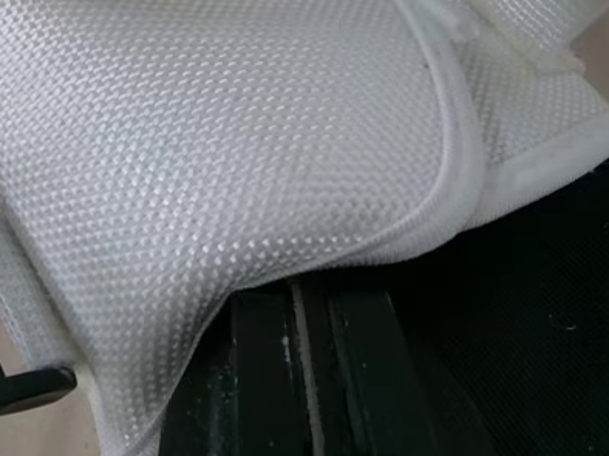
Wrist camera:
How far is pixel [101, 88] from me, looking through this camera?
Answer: Maybe 3.3 inches.
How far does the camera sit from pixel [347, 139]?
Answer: Roughly 3.2 inches.
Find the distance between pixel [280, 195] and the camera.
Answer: Pixel [280, 195] sits about 2.9 inches away.
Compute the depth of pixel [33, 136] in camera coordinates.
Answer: Looks like 3.3 inches.
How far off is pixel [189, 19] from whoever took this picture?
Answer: Depth: 3.5 inches.
